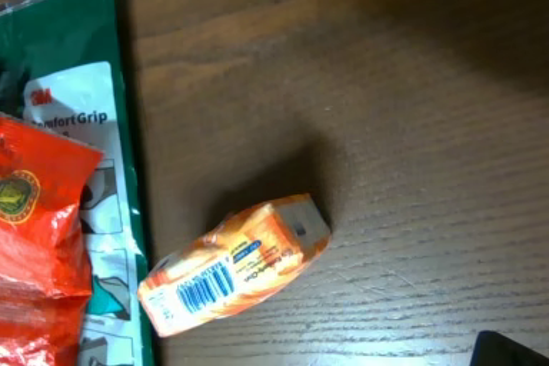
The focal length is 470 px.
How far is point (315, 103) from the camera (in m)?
0.205
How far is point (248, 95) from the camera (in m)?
0.217
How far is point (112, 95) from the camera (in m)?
0.235
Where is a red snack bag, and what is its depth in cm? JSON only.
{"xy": [5, 259], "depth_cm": 22.8}
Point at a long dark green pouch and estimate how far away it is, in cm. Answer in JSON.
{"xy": [36, 55], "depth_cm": 25.4}
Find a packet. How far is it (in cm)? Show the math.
Location: (215, 279)
Edge pixels: (149, 315), (320, 216)
Apparent span = sqrt((320 - 149)^2 + (315 - 216)^2) = 198 px
True span ≈ 8.2 cm
Distance = focal length * true span / apparent span = 470 * 8.2 / 198 = 19.5 cm
